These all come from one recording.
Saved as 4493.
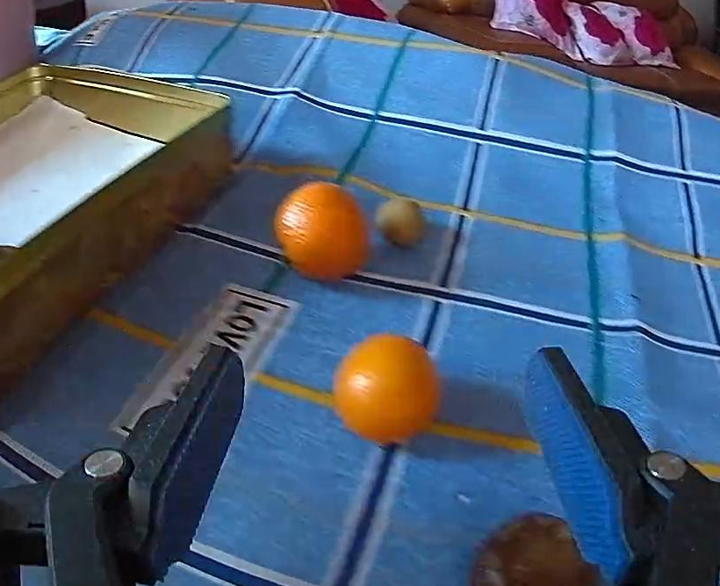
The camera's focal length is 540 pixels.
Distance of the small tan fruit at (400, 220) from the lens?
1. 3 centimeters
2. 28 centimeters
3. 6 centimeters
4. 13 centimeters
2. 28 centimeters
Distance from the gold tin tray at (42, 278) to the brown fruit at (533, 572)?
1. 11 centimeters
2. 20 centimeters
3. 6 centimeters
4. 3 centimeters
2. 20 centimeters
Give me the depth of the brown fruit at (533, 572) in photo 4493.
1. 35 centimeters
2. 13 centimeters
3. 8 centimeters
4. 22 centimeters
2. 13 centimeters
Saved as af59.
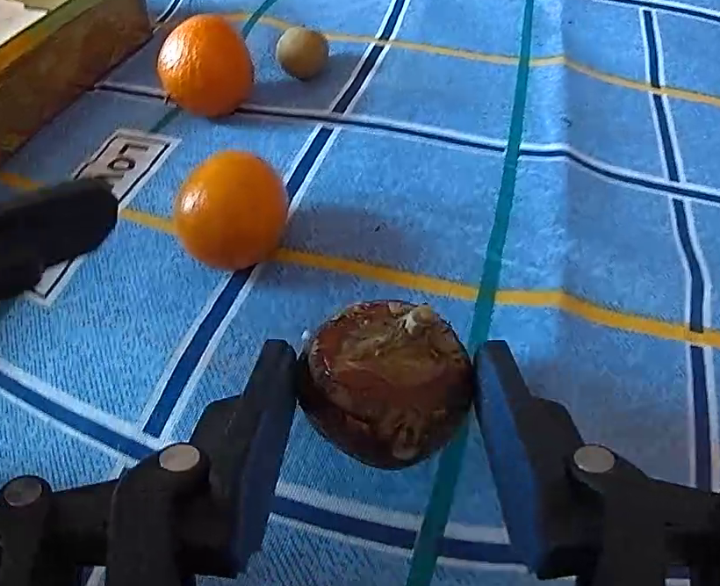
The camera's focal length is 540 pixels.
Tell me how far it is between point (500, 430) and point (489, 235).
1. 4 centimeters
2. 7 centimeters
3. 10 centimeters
3. 10 centimeters
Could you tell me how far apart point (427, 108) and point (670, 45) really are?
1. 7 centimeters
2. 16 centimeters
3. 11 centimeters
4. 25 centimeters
2. 16 centimeters
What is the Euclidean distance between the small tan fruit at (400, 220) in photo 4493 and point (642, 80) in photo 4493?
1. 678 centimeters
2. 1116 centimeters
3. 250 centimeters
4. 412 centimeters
3. 250 centimeters
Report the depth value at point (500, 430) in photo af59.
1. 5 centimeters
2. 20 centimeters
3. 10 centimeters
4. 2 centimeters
3. 10 centimeters
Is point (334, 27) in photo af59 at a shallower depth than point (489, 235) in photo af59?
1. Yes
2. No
2. No
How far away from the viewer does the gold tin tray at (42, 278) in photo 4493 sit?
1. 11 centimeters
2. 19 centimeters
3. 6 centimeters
2. 19 centimeters
